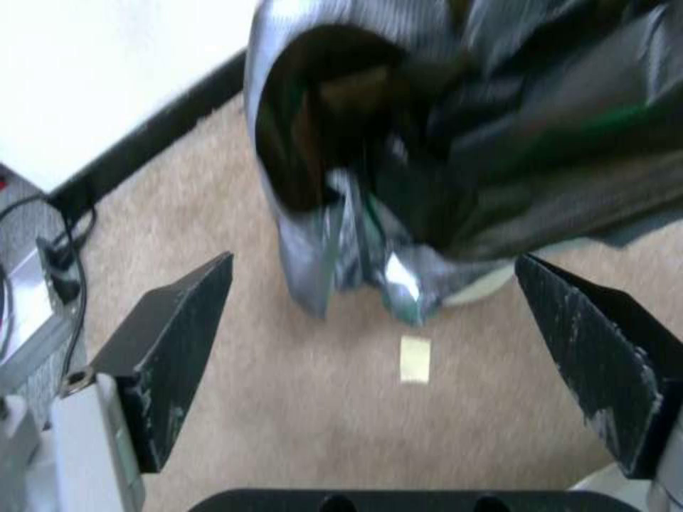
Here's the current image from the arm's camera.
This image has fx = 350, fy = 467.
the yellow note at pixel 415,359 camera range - 0.43 m
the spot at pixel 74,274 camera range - 0.58 m
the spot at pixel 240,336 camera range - 0.49 m
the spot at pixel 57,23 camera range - 0.46 m
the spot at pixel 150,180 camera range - 0.62 m
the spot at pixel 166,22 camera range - 0.52 m
